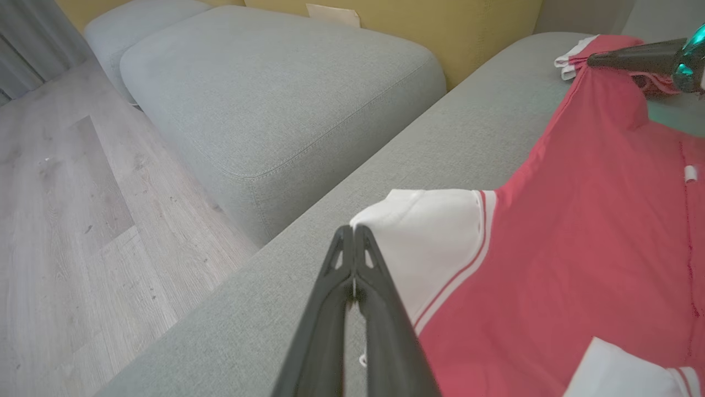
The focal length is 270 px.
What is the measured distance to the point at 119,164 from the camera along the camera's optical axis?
115.2 cm

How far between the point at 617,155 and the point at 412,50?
18.52 inches

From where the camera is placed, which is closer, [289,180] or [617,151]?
[617,151]

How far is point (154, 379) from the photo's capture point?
0.244 meters

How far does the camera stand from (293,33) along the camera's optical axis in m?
0.719

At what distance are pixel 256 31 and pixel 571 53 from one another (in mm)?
784

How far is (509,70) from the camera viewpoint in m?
0.442

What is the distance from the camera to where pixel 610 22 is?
0.605 meters

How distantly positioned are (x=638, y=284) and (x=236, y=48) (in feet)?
2.908

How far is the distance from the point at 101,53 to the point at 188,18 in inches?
20.51

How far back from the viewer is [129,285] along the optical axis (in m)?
0.755

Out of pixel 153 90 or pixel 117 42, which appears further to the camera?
pixel 117 42

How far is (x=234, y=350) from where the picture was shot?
238 mm

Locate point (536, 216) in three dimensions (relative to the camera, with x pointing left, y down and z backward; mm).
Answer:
(-170, 6, -244)

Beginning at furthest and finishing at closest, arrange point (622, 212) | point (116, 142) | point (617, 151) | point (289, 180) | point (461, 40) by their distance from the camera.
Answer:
point (116, 142)
point (461, 40)
point (289, 180)
point (617, 151)
point (622, 212)

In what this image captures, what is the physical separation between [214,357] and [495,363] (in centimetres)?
23.5

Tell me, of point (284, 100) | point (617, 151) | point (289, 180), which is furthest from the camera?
point (284, 100)

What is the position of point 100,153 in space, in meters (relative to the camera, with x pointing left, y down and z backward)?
(1.213, -0.273, -1.248)

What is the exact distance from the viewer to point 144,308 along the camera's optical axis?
70.3cm

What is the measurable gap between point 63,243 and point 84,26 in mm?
1769

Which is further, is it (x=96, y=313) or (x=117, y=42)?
(x=117, y=42)

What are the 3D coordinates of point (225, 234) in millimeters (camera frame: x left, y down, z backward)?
(382, 73, -808)

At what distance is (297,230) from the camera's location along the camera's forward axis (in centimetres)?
32.8
